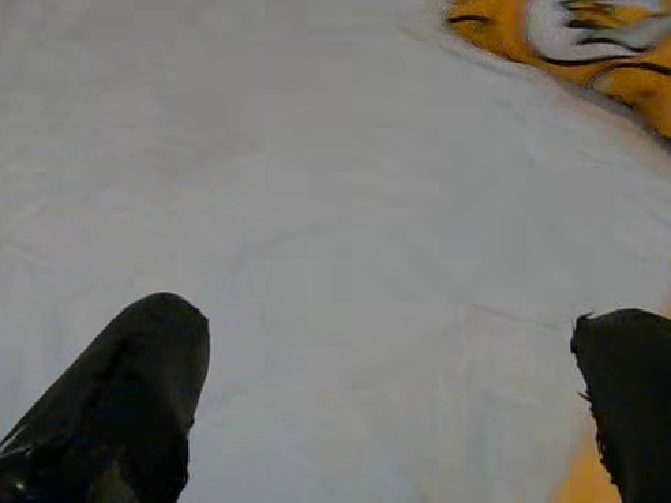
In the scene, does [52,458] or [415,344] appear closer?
[52,458]

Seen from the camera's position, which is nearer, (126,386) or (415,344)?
(126,386)

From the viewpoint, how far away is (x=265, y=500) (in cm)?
24.3

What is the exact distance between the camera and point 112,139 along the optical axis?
0.466 meters

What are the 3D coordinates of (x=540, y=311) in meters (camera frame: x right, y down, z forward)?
(0.115, 0.034, 0.306)

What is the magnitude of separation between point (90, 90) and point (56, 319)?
30.5cm

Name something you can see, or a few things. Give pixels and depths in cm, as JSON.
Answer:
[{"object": "yellow blanket", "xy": [625, 34], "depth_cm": 47.6}]

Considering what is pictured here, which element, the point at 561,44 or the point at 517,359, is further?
the point at 561,44

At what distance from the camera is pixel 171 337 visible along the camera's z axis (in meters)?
0.088

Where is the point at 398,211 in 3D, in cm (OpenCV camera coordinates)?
(4.4, -2.7, 38.2)

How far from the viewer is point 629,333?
89 mm

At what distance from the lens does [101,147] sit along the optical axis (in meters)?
0.457

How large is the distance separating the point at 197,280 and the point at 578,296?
0.225m

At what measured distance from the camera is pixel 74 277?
33.9cm

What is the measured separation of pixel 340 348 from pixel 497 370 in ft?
0.269

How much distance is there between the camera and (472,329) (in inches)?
11.74

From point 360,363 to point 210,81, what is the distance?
1.229 ft

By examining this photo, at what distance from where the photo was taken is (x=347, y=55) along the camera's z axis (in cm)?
59.8
